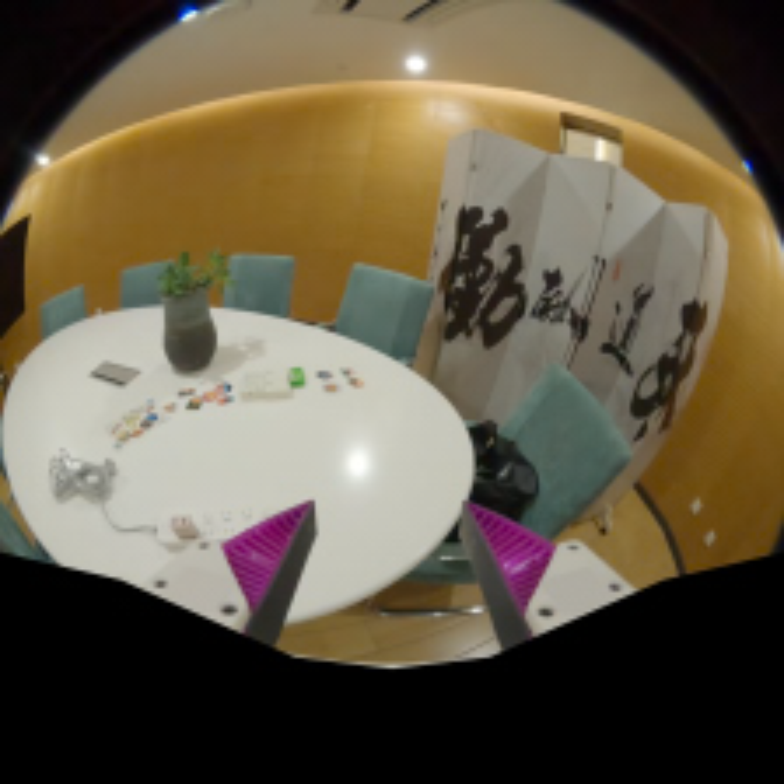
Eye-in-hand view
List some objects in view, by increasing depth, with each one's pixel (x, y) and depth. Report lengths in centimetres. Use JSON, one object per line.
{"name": "white power strip", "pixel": [222, 523], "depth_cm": 45.4}
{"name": "teal chair", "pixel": [575, 449], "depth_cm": 72.9}
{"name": "black bag", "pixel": [505, 484], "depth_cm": 78.3}
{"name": "gray vase", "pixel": [190, 334], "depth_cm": 78.5}
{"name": "green potted plant", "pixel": [190, 337], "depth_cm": 78.8}
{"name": "white folding screen", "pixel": [537, 260], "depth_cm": 136.2}
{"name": "teal chair", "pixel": [383, 309], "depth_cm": 150.1}
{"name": "teal chair", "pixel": [260, 285], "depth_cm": 164.2}

